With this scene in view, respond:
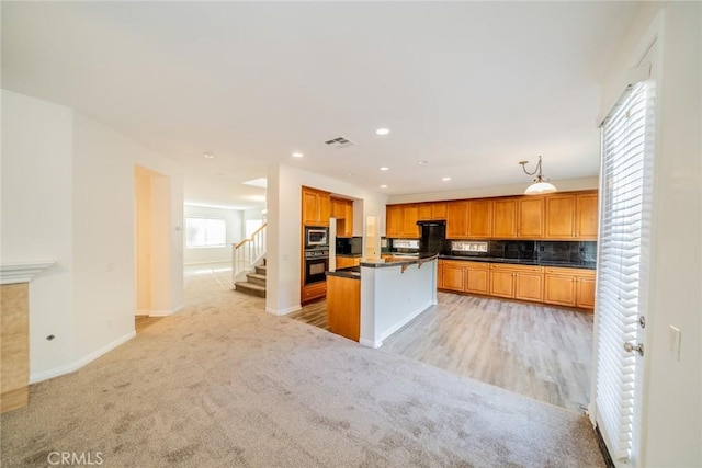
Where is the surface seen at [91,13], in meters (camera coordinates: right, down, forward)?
(-1.47, -1.25, 1.38)

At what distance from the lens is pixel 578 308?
491 centimetres

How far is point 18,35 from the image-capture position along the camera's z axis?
5.08ft

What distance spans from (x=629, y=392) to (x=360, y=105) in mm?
2705

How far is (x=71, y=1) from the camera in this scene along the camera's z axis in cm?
132

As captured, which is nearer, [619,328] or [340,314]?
[619,328]

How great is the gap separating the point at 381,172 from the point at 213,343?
13.1ft

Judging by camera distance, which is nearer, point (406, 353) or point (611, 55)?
point (611, 55)

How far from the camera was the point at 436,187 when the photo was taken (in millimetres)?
6523

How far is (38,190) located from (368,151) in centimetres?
360

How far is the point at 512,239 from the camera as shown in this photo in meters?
5.97

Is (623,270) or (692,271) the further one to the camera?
(623,270)

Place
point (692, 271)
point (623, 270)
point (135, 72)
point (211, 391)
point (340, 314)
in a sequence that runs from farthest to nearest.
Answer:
point (340, 314), point (211, 391), point (135, 72), point (623, 270), point (692, 271)

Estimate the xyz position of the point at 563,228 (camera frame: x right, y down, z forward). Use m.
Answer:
(4.60, -0.12, 5.29)

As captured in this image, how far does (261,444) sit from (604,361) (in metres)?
2.48

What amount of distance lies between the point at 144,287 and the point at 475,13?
5.71m

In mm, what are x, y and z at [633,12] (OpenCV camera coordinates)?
(1530, -1200, 1322)

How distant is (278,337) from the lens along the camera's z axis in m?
3.44

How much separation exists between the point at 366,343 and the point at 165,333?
2884mm

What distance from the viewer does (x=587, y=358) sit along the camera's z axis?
2.98 m

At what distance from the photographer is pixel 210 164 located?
4434mm

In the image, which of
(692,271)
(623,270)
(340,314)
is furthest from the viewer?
(340,314)

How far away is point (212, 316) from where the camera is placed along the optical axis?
169 inches
